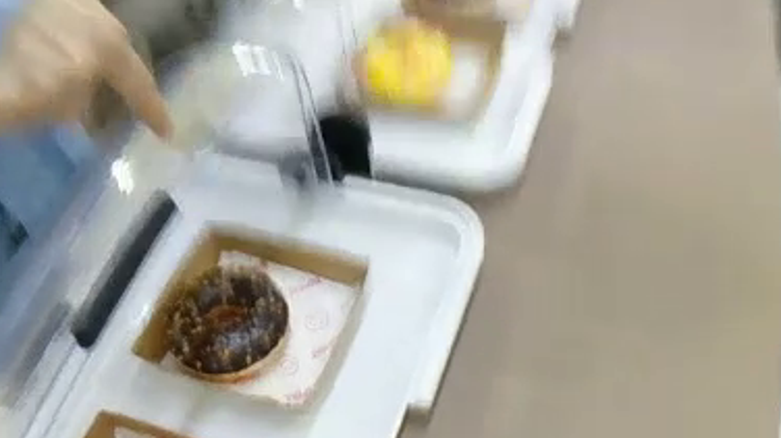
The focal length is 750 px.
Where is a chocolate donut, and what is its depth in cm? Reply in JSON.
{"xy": [227, 314], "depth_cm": 54.4}
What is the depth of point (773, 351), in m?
0.529
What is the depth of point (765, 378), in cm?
51.8
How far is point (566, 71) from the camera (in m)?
0.712
